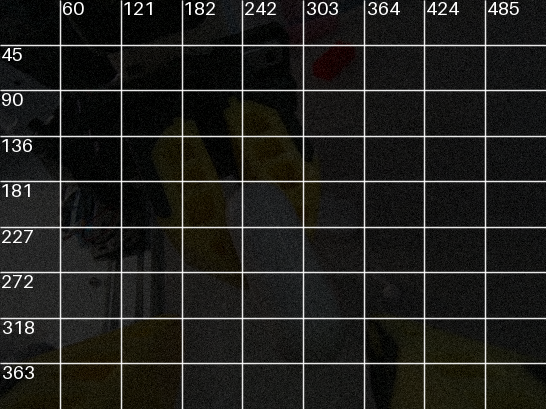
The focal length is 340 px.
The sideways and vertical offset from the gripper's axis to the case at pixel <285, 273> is 0.1 inches to the right and 0.6 inches up.
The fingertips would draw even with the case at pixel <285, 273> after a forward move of 0.2 inches.
